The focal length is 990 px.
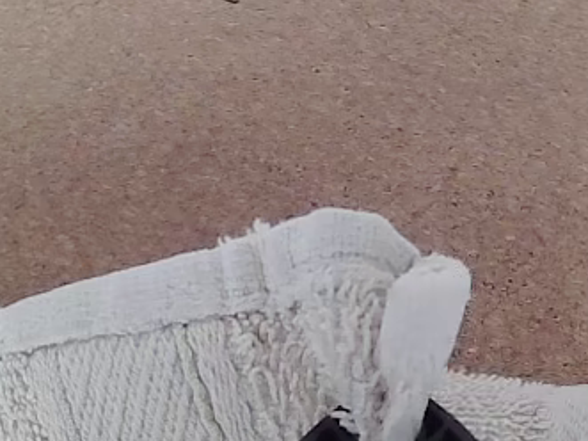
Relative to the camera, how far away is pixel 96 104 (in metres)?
0.241

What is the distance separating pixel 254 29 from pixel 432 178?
6.0 centimetres

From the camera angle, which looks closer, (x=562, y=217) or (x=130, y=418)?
(x=130, y=418)

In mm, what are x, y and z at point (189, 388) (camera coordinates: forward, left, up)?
(179, 20, -31)

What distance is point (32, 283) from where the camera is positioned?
0.736 ft

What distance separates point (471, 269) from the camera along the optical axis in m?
0.222

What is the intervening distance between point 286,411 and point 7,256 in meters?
0.091

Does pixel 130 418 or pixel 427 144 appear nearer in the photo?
pixel 130 418

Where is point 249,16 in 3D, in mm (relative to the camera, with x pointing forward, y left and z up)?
(248, 12, 53)

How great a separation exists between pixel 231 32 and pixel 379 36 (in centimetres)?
3.8

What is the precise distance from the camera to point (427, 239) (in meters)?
0.225

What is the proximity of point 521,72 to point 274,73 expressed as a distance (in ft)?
0.203

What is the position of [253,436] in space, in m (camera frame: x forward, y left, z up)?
(0.175, 0.008, -0.039)

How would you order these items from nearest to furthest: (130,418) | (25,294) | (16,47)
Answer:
(130,418)
(25,294)
(16,47)

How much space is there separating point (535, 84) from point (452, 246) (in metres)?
0.050

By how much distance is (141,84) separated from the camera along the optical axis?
0.242 metres

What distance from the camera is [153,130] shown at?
0.778ft

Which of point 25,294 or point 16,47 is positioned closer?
point 25,294

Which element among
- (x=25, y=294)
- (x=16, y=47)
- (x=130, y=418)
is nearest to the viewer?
(x=130, y=418)

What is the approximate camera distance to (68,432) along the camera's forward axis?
0.183 metres

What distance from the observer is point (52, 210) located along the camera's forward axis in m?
0.231

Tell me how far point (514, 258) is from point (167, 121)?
9.0 centimetres

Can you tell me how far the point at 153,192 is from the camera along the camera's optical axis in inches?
9.11
